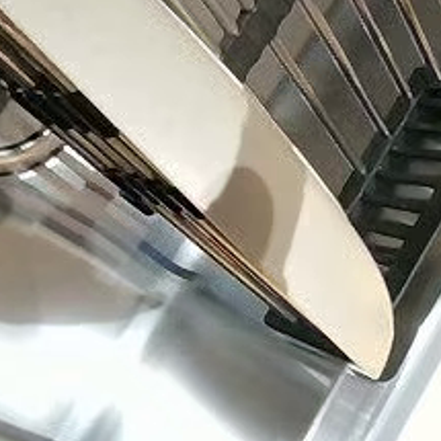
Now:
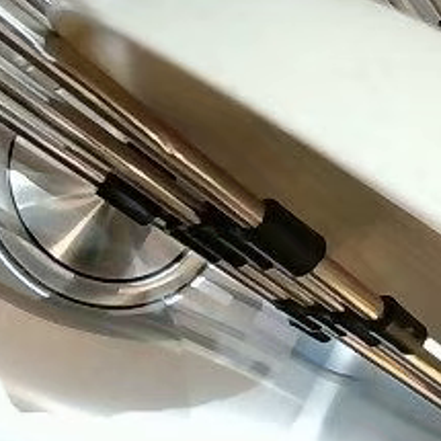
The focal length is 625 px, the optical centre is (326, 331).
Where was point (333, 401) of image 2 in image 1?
[176, 294]
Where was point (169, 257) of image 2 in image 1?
[24, 134]
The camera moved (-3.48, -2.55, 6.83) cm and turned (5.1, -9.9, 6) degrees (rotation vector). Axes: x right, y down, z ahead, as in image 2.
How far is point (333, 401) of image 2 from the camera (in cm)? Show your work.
Match in image 1: (176, 294)
Lens distortion: small
Without the rotation = (176, 294) rotated by (-5.1, 9.9, -6) degrees = (287, 360)
Disparity in x = 287 − 333 = -46 px
Pixels from centre = 287 − 326 = -39 px
Depth = (focal length × move right − pixels from centre × move ahead) / disparity = (625 × (-3.48) − (-39) × 6.83) / (-46) = (-2175 − (-266.37)) / (-46) = -1908.63 / (-46) = 41.5 cm
